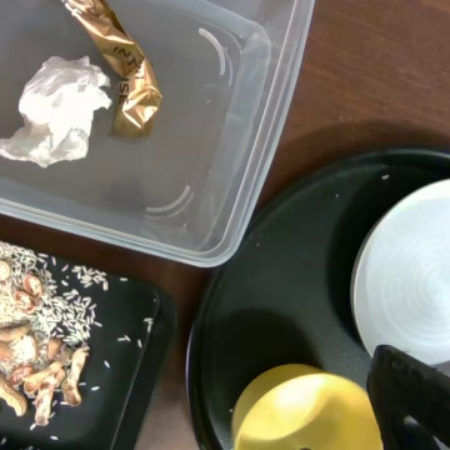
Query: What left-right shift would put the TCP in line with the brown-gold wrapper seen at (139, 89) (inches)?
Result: 1.0 inches to the left
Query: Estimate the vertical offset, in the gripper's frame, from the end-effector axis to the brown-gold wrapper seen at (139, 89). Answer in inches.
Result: 1.3 inches up
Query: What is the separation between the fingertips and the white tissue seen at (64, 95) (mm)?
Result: approx. 215 millimetres
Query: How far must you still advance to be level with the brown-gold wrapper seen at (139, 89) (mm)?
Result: approx. 227 millimetres
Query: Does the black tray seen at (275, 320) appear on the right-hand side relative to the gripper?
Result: yep
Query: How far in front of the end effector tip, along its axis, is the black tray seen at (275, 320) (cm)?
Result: approx. 20.6 centimetres
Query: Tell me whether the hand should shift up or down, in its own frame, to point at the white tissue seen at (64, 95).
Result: up
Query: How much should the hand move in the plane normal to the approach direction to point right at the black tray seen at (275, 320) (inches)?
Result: 3.4 inches to the right, 6.0 inches down
